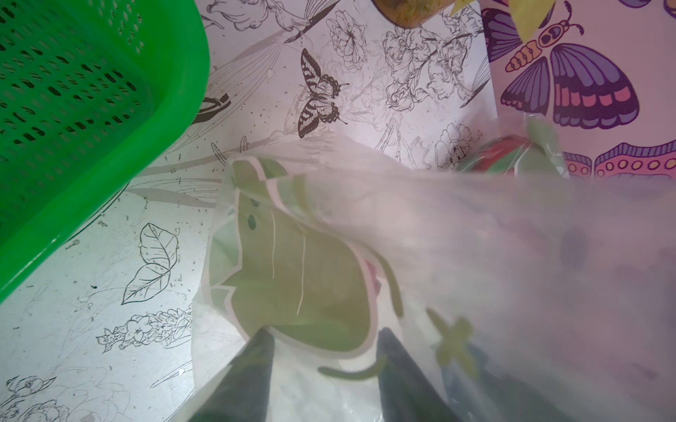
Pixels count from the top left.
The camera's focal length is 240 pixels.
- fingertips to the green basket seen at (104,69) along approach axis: 5.9 inches
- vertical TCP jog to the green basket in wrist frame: up 3.7 inches
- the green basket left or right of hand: left
